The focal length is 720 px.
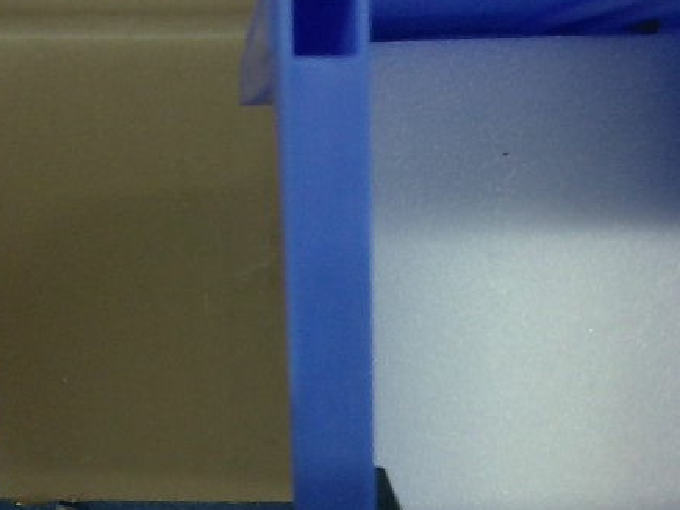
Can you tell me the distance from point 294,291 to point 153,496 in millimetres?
306

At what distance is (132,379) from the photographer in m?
0.353

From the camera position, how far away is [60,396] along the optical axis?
354mm

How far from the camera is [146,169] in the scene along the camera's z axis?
334 mm

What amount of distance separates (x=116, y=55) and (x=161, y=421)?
0.179 meters

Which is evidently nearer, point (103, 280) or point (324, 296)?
point (324, 296)

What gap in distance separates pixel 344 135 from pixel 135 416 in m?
0.298

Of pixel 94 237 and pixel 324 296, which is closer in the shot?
pixel 324 296

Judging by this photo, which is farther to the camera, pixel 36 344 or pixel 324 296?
pixel 36 344

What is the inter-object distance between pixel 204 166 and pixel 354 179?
24.9cm

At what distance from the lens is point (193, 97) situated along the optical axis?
1.078 feet

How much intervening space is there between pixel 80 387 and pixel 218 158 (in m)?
0.134

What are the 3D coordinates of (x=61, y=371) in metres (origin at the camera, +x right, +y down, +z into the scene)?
(-0.138, 0.058, 0.351)

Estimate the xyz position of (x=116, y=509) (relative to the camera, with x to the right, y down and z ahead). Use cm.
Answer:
(-11.5, 13.1, 36.7)

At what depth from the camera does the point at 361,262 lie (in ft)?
0.325

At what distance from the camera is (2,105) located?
0.325 m

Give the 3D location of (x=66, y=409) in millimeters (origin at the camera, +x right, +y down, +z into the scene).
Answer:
(-137, 77, 355)

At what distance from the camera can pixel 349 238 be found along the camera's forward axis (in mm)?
98

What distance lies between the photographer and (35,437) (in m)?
0.357

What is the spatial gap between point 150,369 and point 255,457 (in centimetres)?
6.9

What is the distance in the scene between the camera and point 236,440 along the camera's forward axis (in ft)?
1.188
